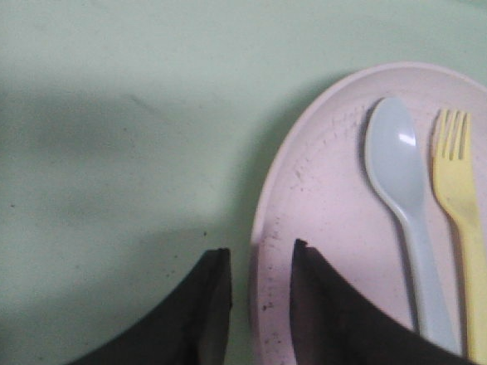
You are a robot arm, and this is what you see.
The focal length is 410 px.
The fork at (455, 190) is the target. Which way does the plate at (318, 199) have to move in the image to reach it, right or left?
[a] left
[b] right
[b] right
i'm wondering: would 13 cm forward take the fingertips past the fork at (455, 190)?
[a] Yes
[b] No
[a] Yes
